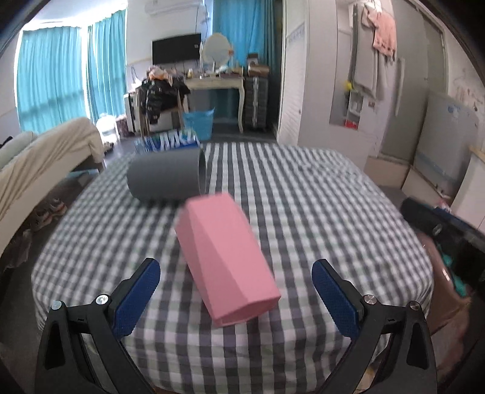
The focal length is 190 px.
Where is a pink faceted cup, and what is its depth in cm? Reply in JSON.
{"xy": [227, 258], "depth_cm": 12.6}
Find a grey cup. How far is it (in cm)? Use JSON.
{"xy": [167, 179], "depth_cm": 22.0}
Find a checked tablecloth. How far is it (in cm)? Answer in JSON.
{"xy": [318, 206], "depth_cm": 25.8}
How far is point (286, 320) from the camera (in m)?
0.14
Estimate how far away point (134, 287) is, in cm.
7.5
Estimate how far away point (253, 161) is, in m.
0.36
